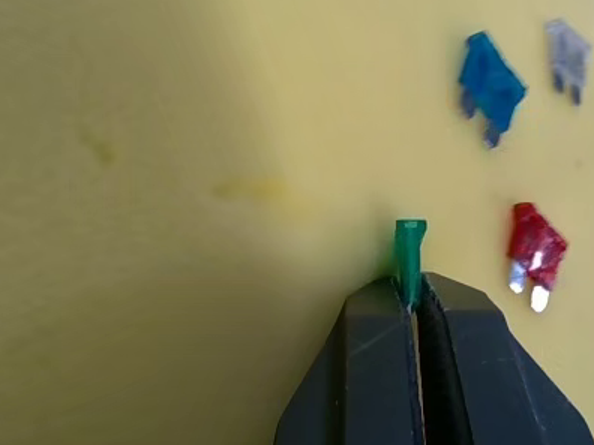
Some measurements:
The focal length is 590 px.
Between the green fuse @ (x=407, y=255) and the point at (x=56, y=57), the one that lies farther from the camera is the green fuse @ (x=407, y=255).
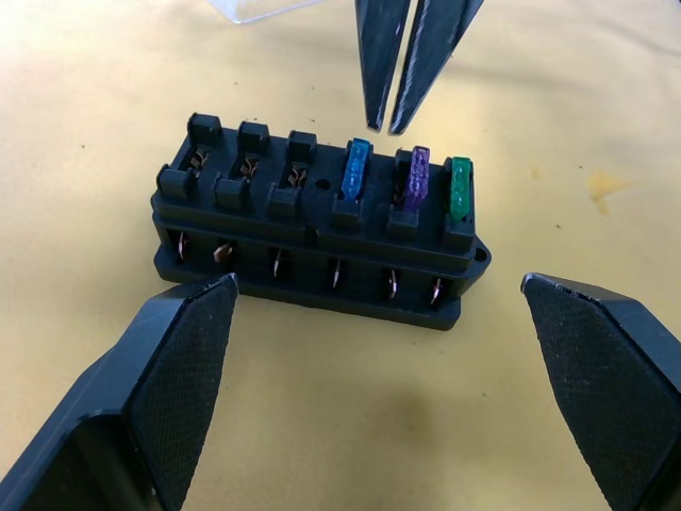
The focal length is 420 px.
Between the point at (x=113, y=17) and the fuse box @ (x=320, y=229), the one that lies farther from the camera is the point at (x=113, y=17).
